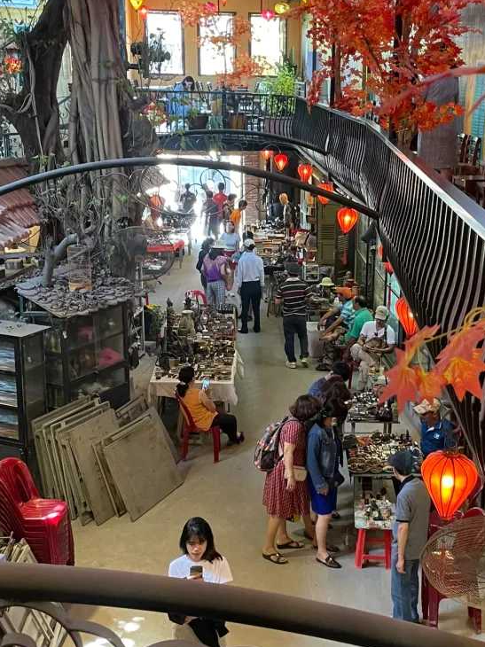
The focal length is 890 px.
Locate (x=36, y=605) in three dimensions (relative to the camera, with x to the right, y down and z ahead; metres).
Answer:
(-0.33, 0.46, 1.45)

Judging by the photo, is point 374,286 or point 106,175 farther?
point 374,286

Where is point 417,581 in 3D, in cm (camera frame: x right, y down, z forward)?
(147, 218, 737)

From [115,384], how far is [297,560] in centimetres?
424

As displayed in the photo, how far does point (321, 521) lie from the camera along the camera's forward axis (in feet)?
28.0

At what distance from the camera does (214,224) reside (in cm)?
2176

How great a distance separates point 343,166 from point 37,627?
32.6ft

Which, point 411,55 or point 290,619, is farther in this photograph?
point 411,55

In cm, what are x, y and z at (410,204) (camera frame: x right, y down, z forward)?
(145, -102, 764)

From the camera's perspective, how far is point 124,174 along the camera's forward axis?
13376 millimetres

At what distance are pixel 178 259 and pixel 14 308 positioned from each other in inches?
522

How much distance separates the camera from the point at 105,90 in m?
13.3

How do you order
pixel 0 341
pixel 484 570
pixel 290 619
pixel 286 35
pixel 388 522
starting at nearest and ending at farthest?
pixel 290 619
pixel 484 570
pixel 388 522
pixel 0 341
pixel 286 35

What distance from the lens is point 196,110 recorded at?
996 inches

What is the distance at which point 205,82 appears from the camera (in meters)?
30.9

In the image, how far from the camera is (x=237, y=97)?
2596 centimetres

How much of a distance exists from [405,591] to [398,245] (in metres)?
3.02

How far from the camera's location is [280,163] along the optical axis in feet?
74.3

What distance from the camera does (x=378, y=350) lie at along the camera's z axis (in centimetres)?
1195

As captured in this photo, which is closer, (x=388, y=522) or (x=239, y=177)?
(x=388, y=522)

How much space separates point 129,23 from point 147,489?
23.2 meters

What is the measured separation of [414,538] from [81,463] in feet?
13.5

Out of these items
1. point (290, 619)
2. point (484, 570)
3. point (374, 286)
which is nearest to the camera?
point (290, 619)
